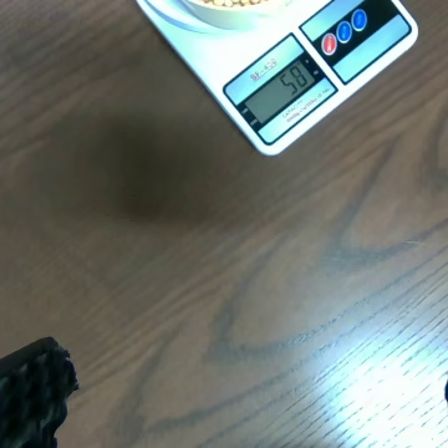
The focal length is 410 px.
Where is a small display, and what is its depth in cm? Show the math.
Position in the image: (293, 81)
Edges: (253, 113), (308, 70)
Apparent size = √((308 - 253)² + (113 - 70)²) = 70 px
Real size ≈ 5.2 cm
Distance = focal length × real size / apparent size = 410 × 5.2 / 70 = 30.5 cm
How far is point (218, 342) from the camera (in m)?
0.302
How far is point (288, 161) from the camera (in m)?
0.311
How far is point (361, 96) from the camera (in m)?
0.313
